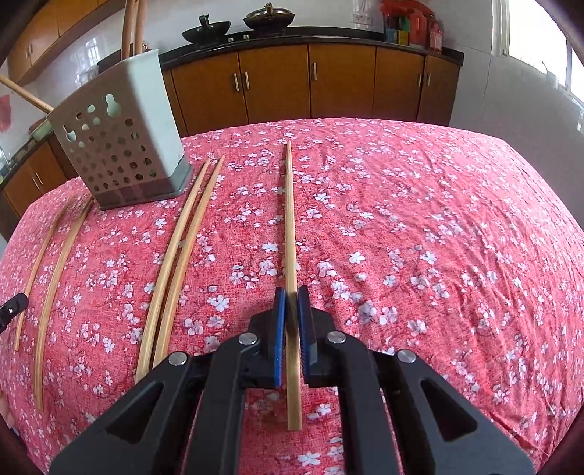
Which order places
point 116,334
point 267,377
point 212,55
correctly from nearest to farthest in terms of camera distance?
point 267,377 → point 116,334 → point 212,55

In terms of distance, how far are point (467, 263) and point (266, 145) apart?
24.3 centimetres

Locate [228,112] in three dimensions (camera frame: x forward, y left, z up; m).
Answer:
(1.142, 0.368, 0.722)

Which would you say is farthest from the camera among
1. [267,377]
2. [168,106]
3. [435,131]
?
[435,131]

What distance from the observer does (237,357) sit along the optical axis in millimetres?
68

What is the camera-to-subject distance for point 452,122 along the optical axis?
51.01 inches

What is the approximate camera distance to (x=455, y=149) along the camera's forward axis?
26.0 centimetres

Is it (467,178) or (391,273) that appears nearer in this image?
(391,273)

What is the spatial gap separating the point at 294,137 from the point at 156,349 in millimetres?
266

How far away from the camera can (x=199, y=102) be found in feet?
3.44

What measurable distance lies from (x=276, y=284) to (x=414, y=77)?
1.64 m

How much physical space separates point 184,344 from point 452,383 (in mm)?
158

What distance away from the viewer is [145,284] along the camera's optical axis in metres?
0.14

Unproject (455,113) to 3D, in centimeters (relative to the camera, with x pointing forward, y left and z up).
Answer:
(122.4, -127.2, 96.5)

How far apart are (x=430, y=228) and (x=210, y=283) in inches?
6.73

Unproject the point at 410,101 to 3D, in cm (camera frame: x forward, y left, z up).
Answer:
(120.1, -82.0, 93.8)

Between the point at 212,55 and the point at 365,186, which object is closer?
the point at 365,186

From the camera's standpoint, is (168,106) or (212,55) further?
(212,55)

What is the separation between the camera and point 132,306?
128 millimetres

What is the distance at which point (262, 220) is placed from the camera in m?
0.17

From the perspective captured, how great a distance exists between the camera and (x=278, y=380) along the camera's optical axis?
0.214ft

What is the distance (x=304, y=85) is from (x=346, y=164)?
117.7 cm

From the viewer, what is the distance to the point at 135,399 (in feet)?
0.14
